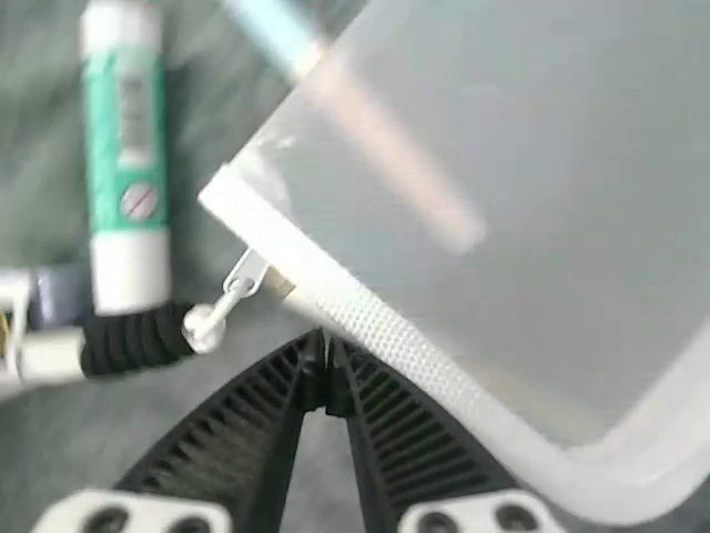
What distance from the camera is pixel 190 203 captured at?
15.7cm

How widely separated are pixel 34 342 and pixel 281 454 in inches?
3.70

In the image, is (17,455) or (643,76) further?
(17,455)

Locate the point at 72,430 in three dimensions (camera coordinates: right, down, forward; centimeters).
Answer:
(-9.7, 5.4, 16.6)

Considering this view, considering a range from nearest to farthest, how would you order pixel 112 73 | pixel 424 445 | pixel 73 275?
pixel 424 445, pixel 112 73, pixel 73 275

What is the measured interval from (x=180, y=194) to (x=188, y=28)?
4.9 centimetres

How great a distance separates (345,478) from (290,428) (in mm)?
64

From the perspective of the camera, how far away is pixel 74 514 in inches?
2.78

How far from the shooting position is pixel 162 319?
0.144 metres

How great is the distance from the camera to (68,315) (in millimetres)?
155

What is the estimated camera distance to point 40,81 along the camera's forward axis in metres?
0.155

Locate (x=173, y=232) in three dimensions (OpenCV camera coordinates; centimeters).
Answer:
(-6.1, -1.1, 15.9)

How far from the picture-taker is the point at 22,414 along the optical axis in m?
0.167

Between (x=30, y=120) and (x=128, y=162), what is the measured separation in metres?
0.046

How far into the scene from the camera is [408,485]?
0.084 meters

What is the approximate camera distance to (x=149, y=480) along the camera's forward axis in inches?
3.25

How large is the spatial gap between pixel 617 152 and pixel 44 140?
174mm

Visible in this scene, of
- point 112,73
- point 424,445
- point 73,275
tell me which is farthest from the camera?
point 73,275

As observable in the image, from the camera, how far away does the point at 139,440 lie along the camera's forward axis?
0.540ft

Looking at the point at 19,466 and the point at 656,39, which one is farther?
the point at 19,466

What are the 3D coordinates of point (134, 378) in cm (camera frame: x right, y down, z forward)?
(-7.5, 3.6, 16.3)

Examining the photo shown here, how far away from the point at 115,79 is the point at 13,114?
4.9 centimetres
